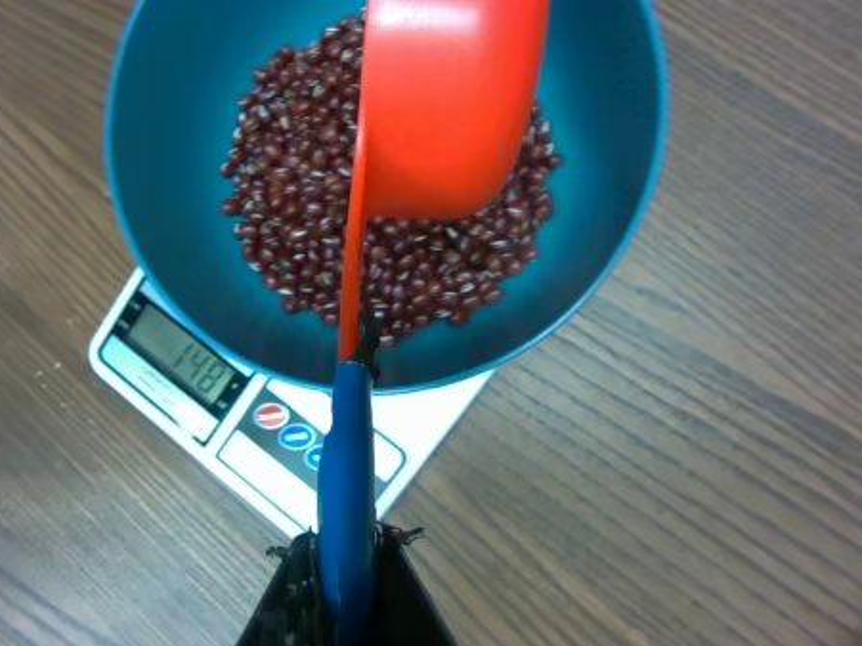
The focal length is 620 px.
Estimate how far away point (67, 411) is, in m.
0.300
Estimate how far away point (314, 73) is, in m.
0.236
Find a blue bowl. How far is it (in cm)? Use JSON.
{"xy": [197, 44], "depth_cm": 21.7}
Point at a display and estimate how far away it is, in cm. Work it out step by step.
Position in the image: (180, 354)
Endpoints: (137, 321), (223, 389)
Apparent span = √((223 − 137)² + (389 − 321)²) = 110 px
Actual span ≈ 5.0 cm
Distance = focal length × actual span / apparent span = 620 × 5.0 / 110 = 28.2 cm
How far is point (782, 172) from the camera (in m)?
0.257
